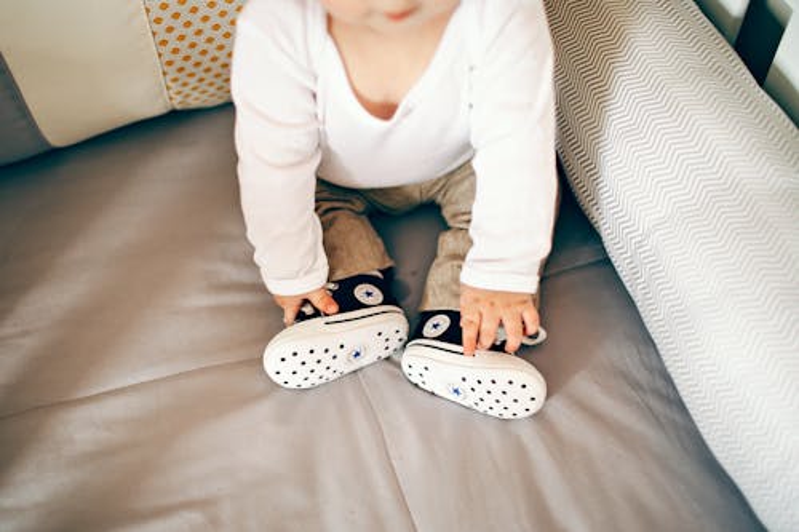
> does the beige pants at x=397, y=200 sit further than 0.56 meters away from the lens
Yes
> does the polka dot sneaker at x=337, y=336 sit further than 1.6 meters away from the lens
No
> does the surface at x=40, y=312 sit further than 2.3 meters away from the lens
No
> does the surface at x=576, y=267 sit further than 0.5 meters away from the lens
Yes
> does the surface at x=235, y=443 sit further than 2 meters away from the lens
No
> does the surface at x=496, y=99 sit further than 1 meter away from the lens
No
